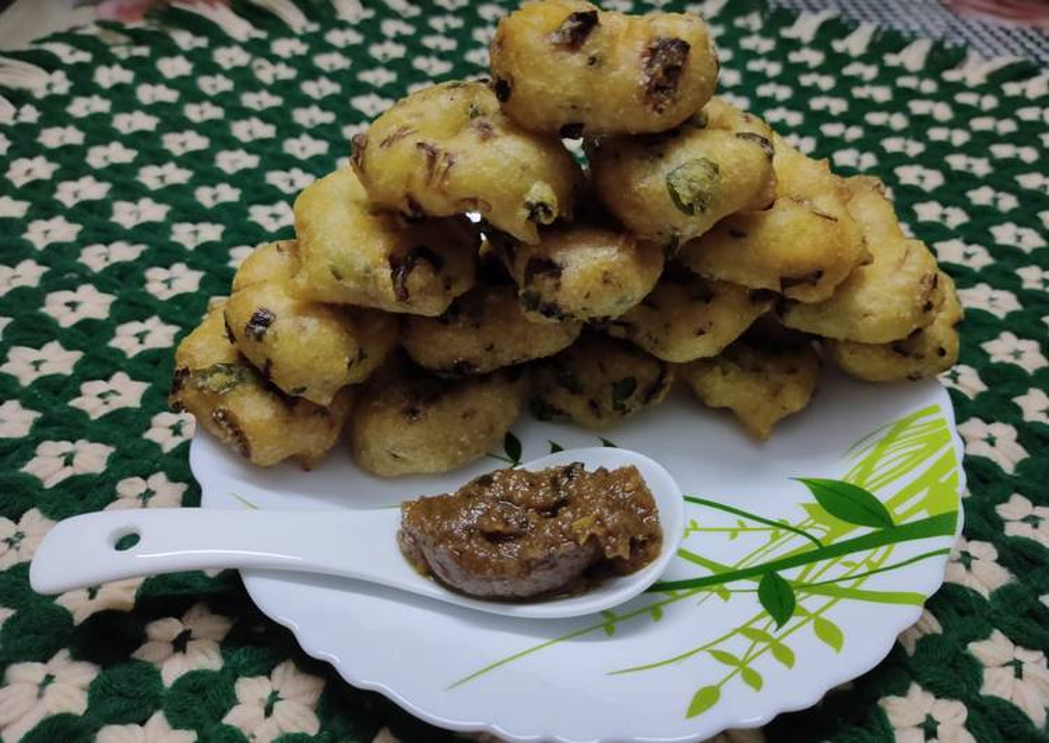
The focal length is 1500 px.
The white ceramic spoon length in cm?
approx. 13.4 centimetres
Compute the real length of the fritter with green chilli piece at [465, 162]. I need it in cm.
approx. 4.8 centimetres
What's the distance from my viewpoint to the plate rim in cm?
approx. 28.9 centimetres
